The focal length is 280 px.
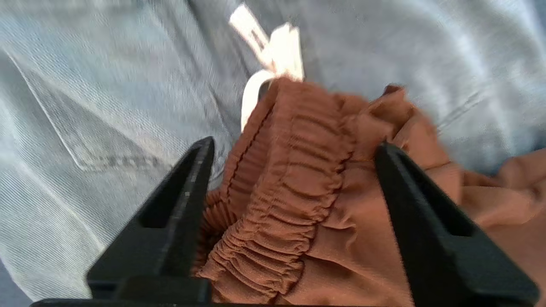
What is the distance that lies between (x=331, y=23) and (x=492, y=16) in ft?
0.420

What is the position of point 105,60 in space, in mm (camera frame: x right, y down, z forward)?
(-93, -53, 151)

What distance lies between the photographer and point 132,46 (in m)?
0.157

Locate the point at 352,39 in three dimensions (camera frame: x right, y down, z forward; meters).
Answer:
(0.056, -0.085, 0.197)

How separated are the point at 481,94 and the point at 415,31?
88 millimetres

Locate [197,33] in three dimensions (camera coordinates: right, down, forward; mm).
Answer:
(-48, -77, 171)

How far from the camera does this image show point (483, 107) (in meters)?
0.238

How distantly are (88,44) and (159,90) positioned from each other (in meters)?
0.041

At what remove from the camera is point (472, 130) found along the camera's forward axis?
24.1 cm

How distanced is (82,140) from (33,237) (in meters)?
0.081

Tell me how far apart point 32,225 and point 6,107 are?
83 mm

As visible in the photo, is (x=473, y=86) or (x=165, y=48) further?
(x=473, y=86)

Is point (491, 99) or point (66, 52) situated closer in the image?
point (66, 52)

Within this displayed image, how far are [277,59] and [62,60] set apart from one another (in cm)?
12.1

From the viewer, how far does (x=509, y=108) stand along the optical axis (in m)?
0.239

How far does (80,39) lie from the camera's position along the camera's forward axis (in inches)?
5.68

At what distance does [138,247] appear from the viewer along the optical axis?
6.9 centimetres

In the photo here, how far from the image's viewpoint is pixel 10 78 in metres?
0.165

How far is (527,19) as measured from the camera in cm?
20.9

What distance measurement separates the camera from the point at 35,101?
0.173 meters
